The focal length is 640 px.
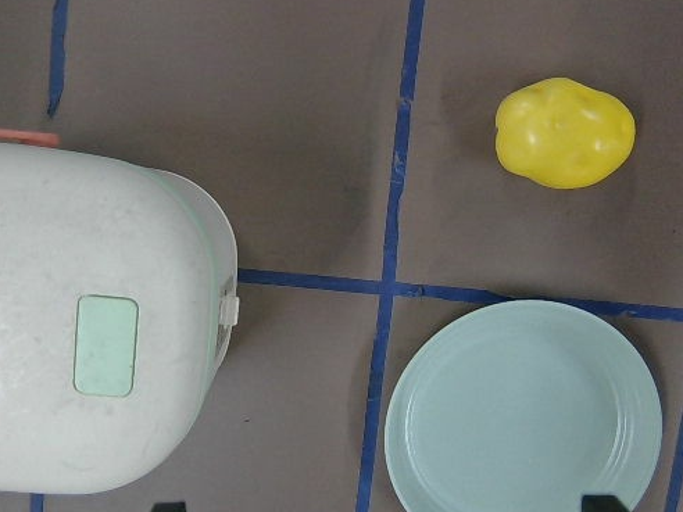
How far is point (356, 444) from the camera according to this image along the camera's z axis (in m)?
0.48

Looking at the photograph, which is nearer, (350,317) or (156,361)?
(156,361)

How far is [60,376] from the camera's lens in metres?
0.28

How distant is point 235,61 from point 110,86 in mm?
89

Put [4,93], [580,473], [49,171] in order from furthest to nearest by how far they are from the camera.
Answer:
[580,473] → [4,93] → [49,171]

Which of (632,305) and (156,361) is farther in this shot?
(632,305)

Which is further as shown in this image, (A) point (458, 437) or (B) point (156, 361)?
(A) point (458, 437)

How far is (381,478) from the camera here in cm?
48.2

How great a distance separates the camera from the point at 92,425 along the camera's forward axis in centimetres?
28.3

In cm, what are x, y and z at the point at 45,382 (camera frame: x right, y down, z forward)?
(-13.0, 5.6, 27.9)

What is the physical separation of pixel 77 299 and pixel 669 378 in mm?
419

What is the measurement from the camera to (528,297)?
47.0 centimetres

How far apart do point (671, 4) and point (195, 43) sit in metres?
0.33

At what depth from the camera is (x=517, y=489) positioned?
47.8cm

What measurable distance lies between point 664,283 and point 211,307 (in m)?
0.34

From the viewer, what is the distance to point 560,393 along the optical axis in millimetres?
471

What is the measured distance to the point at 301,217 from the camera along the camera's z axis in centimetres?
46.0

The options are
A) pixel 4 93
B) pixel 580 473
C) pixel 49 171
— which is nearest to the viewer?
pixel 49 171

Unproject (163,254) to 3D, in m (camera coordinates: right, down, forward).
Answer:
(-0.078, -0.001, 0.281)

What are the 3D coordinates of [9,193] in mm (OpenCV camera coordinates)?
(-142, -27, 273)

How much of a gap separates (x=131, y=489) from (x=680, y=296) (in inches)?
17.09

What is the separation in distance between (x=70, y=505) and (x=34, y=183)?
31.0 centimetres

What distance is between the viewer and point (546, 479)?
47.8cm
